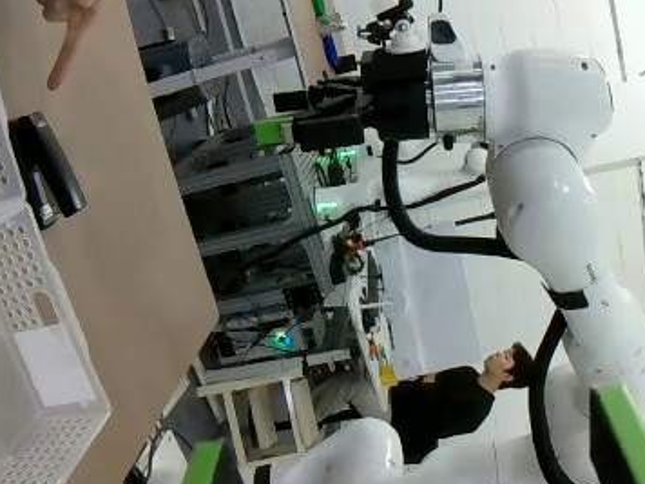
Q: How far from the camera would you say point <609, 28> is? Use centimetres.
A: 327.7 centimetres.
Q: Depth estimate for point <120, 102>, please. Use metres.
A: 0.879 metres.
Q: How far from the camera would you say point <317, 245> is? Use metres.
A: 2.605 metres.
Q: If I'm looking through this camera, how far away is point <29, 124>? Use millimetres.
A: 619 millimetres.
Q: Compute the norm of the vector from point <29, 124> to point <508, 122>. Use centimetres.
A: 47.3 centimetres.
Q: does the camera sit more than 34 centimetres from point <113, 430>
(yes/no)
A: Yes.
